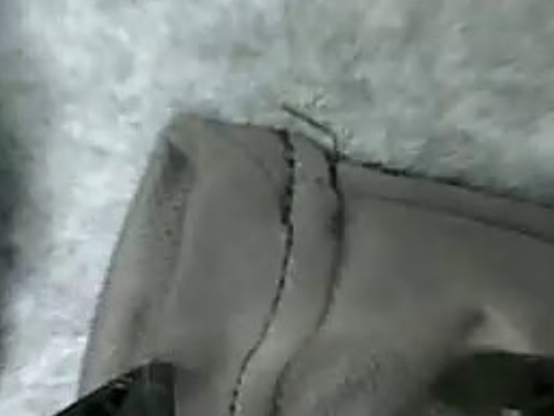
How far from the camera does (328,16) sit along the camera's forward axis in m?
0.108

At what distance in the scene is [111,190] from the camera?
0.391ft

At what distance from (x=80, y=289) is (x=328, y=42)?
4.7cm

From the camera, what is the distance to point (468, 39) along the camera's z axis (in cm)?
11.3

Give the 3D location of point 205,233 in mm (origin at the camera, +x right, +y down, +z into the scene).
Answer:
(-9, 3, 120)

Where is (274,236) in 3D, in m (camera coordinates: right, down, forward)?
(0.000, 0.003, 0.121)

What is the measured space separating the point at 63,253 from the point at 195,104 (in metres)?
0.027

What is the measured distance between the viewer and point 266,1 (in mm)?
106

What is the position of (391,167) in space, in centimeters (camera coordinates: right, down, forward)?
(1.4, -0.5, 12.3)

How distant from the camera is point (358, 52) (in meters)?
0.112

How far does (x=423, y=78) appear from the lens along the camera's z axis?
11.5 cm

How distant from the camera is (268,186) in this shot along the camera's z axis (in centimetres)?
12.0

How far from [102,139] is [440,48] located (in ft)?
0.131

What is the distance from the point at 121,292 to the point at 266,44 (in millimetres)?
37

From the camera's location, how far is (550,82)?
117 millimetres

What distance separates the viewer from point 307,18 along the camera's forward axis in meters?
0.108

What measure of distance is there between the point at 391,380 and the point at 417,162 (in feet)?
0.095

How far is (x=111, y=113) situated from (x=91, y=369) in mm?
38
